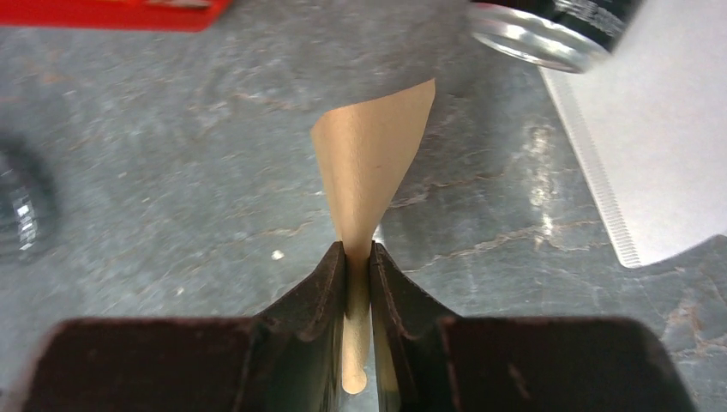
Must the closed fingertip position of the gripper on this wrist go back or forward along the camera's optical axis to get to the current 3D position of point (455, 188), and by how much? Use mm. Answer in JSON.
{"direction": "forward", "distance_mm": 47}

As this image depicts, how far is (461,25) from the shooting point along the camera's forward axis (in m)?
0.175

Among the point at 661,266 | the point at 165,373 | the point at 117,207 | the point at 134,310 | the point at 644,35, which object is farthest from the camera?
the point at 134,310

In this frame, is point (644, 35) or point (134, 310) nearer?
point (644, 35)

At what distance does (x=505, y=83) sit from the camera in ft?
0.577

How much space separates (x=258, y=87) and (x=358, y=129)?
0.121 metres

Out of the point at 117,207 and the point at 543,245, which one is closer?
the point at 543,245

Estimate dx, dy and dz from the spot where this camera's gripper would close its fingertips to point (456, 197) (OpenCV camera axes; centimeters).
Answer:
(5.3, -2.2, 4.8)

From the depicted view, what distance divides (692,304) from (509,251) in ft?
0.280

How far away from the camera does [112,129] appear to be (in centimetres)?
26.3

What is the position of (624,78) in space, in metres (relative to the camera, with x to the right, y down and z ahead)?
(0.114, -0.056, 0.159)

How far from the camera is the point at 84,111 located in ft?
0.877

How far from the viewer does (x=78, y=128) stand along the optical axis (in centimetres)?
27.4

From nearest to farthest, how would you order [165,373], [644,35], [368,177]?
1. [165,373]
2. [368,177]
3. [644,35]

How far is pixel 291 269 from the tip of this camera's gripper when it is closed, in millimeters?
108

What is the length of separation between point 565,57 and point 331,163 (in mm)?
92

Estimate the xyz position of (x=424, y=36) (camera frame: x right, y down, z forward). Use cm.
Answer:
(3.1, -8.4, 18.2)

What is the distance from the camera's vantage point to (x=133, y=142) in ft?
0.854

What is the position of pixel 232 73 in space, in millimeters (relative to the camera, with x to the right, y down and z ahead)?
(-78, -80, 221)

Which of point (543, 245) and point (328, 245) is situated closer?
point (543, 245)

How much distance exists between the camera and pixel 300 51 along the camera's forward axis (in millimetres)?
204

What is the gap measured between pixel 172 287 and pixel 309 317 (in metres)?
0.253

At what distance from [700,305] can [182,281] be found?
31.7cm

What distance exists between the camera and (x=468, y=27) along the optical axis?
175 mm

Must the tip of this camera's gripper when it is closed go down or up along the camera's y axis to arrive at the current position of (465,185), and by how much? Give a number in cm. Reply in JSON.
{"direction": "up", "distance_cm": 2.9}

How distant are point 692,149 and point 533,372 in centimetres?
18.5

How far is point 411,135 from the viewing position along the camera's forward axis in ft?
0.410
